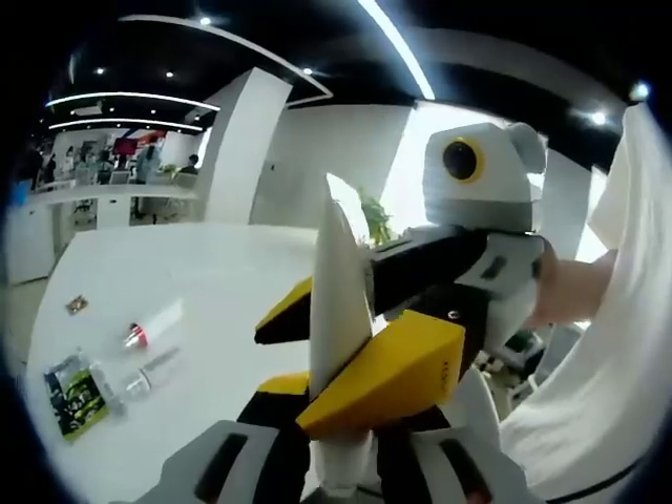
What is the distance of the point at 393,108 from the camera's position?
221.4 centimetres

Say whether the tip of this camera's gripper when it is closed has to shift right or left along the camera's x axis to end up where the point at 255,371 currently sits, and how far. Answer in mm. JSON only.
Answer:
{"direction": "left", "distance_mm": 148}

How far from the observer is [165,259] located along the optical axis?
1.735 ft

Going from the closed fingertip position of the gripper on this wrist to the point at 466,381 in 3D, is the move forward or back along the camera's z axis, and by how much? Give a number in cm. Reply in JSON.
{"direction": "forward", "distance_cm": 12.0}

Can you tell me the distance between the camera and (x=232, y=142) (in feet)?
6.652

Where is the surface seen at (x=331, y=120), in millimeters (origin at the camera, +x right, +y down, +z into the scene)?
(-218, -2227, 2650)

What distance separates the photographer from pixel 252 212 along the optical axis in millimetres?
3454

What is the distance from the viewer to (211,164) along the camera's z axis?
2.067 meters

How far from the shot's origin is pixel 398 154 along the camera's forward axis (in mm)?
2305

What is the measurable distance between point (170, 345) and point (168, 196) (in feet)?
7.320

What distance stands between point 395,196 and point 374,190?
27.1 cm

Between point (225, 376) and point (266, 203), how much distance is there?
3.499 metres

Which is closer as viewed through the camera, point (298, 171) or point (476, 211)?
point (476, 211)

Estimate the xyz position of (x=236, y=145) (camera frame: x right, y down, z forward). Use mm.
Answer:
(-1310, -1543, 2098)

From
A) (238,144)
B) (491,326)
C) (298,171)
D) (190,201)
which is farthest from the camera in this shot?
(298,171)

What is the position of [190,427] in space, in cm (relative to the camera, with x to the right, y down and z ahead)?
(-19.9, 19.6, 17.9)

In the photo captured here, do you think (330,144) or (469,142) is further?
(330,144)

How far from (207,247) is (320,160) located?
8.343 feet

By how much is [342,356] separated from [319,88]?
11.676 ft

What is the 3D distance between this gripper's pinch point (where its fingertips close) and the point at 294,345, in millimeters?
324

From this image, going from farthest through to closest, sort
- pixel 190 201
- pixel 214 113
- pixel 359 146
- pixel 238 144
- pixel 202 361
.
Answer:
1. pixel 214 113
2. pixel 359 146
3. pixel 238 144
4. pixel 190 201
5. pixel 202 361

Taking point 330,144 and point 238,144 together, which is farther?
point 330,144

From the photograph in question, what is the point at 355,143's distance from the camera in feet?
8.314

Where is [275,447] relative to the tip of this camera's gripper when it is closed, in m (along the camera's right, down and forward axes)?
(-0.018, 0.000, -0.076)

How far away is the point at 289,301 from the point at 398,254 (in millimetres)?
60

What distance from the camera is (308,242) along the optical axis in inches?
48.97

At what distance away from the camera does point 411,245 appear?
11.9 centimetres
